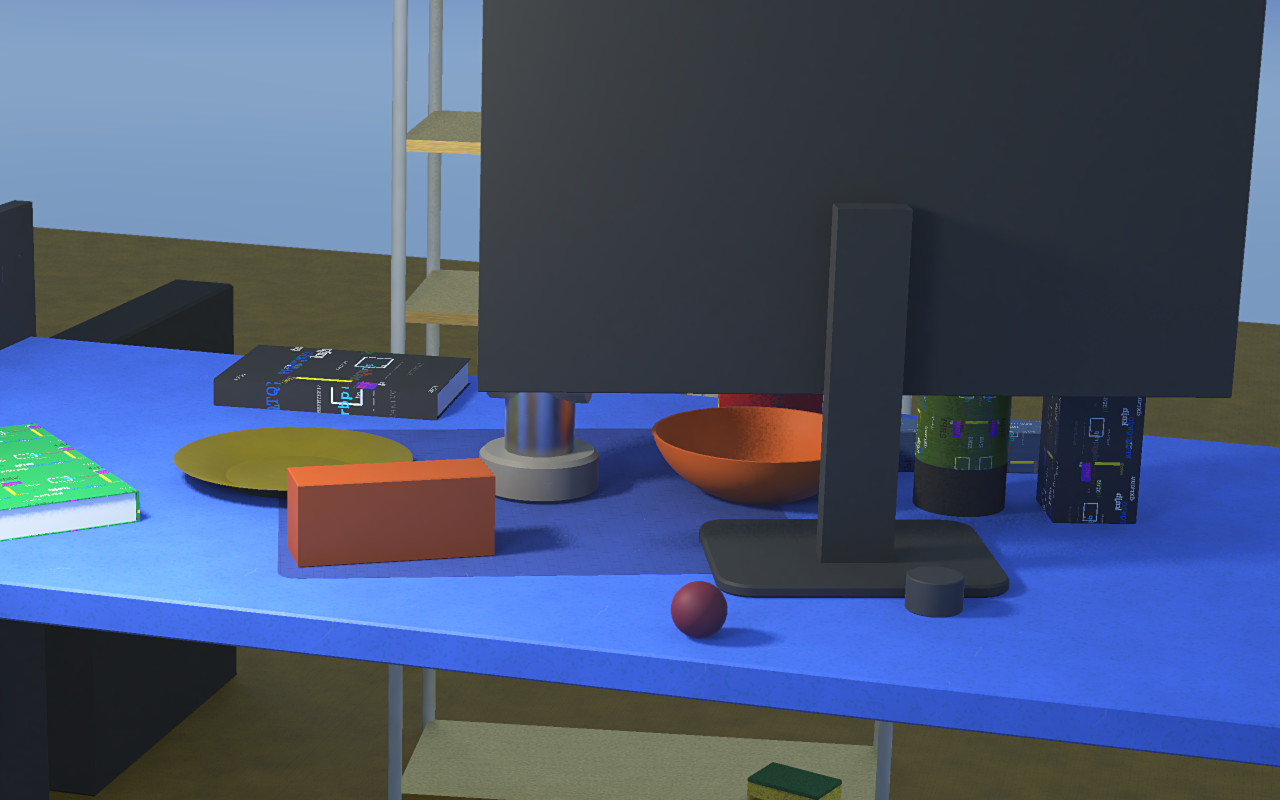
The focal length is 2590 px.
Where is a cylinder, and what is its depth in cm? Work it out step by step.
Location: (934, 591)
Edges: (905, 590), (963, 593)
Size in the image = sqrt((963 - 905)^2 + (593 - 590)^2) = 58 px
Physical size: about 4.2 cm
Distance from the camera = focal length * physical size / size in the image = 2590 * 4.2 / 58 = 187.6 cm
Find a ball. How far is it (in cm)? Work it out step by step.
Location: (699, 609)
Edges: (671, 609), (727, 609)
Size in the image = 727 - 671 = 56 px
Physical size: about 3.9 cm
Distance from the camera = focal length * physical size / size in the image = 2590 * 3.9 / 56 = 180.4 cm
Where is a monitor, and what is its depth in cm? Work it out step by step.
Location: (864, 226)
Edges: (478, 298), (1239, 298)
Size in the image = 1239 - 478 = 761 px
Physical size: about 57.3 cm
Distance from the camera = focal length * physical size / size in the image = 2590 * 57.3 / 761 = 195.0 cm
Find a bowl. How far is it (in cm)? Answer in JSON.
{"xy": [746, 443], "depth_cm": 223.4}
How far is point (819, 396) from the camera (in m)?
2.371
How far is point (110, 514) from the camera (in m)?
2.022
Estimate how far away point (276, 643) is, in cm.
184.2
